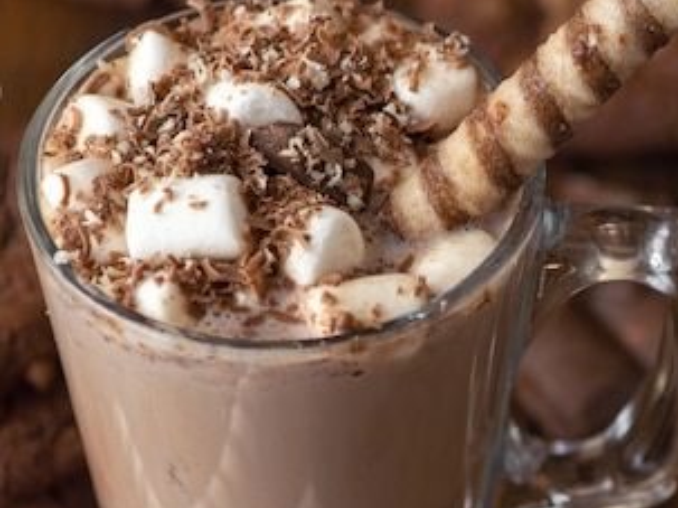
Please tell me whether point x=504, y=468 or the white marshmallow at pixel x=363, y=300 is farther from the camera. point x=504, y=468
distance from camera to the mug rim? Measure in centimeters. approx. 44.2cm
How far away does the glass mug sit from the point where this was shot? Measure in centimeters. approx. 47.3cm
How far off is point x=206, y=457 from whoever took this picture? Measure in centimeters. approx. 46.7cm
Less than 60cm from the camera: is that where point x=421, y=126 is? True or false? true
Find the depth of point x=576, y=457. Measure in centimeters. approx. 53.8cm
